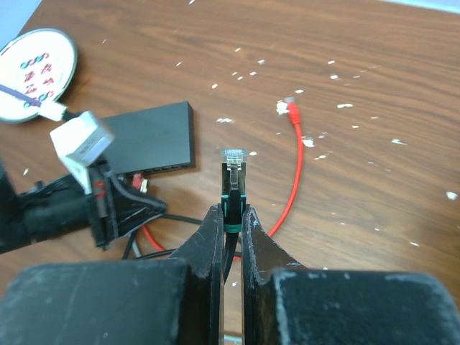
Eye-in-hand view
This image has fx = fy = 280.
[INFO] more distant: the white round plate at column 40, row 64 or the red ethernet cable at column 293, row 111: The white round plate
